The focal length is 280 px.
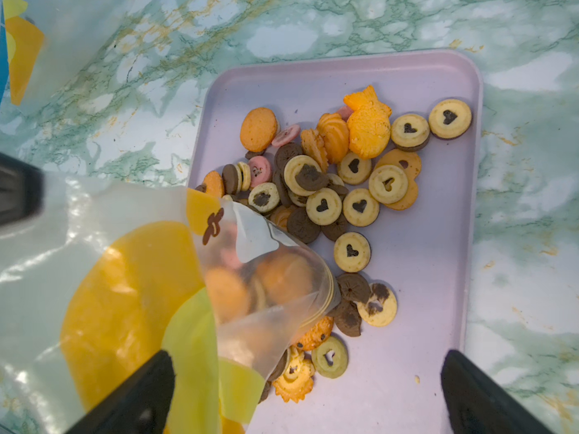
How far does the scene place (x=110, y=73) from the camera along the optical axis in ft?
1.327

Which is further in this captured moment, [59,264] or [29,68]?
[29,68]

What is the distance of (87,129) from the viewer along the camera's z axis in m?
0.404

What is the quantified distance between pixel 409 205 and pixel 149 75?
0.363 m

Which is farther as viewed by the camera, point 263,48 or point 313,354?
point 263,48

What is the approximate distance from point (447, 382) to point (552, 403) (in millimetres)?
164

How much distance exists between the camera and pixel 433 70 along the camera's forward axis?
235 mm

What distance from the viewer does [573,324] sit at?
0.178 meters

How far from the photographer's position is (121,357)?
94 millimetres

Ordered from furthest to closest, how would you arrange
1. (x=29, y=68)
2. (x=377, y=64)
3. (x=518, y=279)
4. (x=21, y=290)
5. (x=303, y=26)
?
(x=29, y=68) > (x=303, y=26) > (x=377, y=64) > (x=518, y=279) > (x=21, y=290)

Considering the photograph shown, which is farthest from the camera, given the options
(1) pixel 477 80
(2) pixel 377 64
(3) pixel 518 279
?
(2) pixel 377 64

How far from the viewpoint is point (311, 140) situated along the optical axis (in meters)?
0.231

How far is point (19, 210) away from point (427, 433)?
0.837ft

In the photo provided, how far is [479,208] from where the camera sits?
20.9cm

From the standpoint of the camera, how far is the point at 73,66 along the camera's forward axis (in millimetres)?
397

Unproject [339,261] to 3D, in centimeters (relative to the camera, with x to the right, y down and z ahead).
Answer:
(4.2, 3.4, 22.8)

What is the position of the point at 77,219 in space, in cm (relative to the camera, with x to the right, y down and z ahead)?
(-7.2, 0.1, 9.7)

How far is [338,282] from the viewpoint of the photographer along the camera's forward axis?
22.7 centimetres

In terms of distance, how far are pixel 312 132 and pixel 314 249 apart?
9.4cm

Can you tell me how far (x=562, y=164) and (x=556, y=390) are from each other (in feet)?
0.476

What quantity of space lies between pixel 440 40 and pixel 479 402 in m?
0.273

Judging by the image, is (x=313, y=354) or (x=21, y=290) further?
(x=313, y=354)

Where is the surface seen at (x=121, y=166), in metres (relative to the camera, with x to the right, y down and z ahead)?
(-0.215, -0.061, 0.363)
